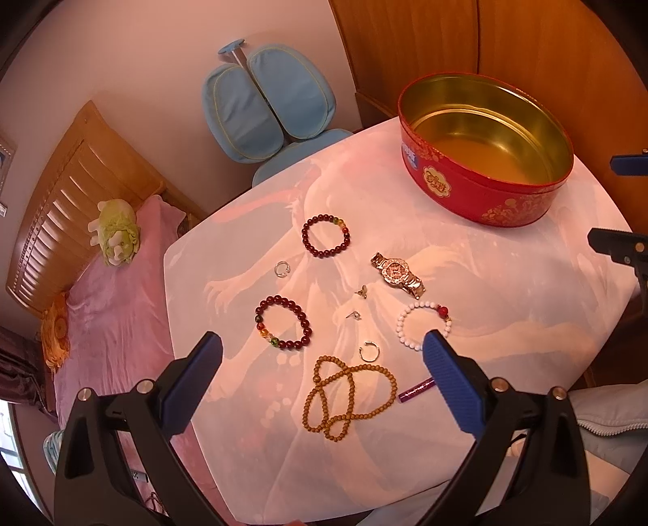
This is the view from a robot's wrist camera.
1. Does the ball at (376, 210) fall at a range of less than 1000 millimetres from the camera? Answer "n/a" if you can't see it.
n/a
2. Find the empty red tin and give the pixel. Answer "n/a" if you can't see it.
(487, 153)
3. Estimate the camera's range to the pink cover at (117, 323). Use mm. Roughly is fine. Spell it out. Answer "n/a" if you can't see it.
Seven hundred thirty-six millimetres
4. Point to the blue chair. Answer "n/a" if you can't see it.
(266, 108)
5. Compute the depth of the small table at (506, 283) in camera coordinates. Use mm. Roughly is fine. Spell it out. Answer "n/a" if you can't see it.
Two hundred twenty-eight millimetres
